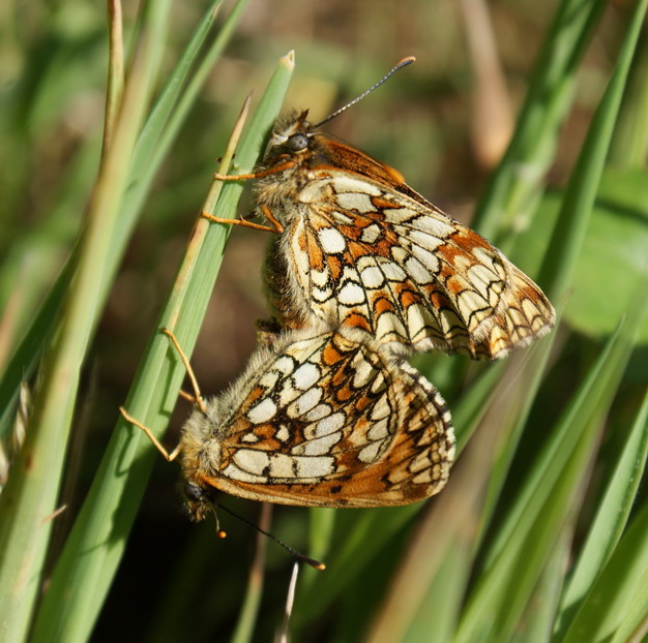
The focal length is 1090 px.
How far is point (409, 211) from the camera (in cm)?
8.5
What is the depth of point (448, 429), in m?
0.076
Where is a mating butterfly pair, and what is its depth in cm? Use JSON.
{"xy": [353, 335], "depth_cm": 8.4}
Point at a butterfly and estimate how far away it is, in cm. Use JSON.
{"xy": [382, 254], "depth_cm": 8.9}
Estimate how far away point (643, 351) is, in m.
0.086
